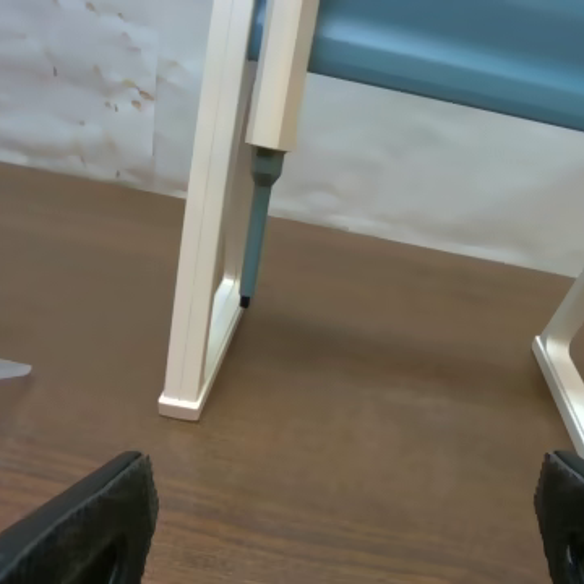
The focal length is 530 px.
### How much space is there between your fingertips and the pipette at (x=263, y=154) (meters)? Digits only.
0.194

